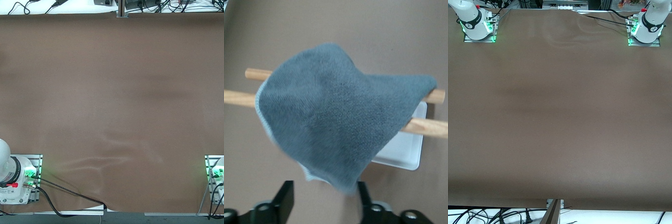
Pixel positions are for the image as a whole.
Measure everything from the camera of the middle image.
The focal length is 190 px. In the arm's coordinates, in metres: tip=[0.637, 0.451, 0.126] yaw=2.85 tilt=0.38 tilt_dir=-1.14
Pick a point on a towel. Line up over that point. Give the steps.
Towel: pixel (335, 117)
Where the gripper would land: (330, 187)
Error right in the image ≈ 0.014 m
Error up in the image ≈ 0.063 m
Image right, in the arm's axes = (cos(yaw), sin(yaw)) = (cos(2.85), sin(2.85)) = (-0.958, 0.287)
Image up, in the arm's axes = (-sin(yaw), cos(yaw)) = (-0.287, -0.958)
Move = error right × image right + error up × image up = 0.014 × (-0.958, 0.287) + 0.063 × (-0.287, -0.958) = (-0.031, -0.056) m
Target = tip + move = (0.637, 0.451) + (-0.031, -0.056) = (0.606, 0.395) m
Length of the move = √((-0.031)² + (-0.056)²) = 0.064 m
Lined up before moving (within 0.02 m)? 0.064 ≥ 0.02, so no
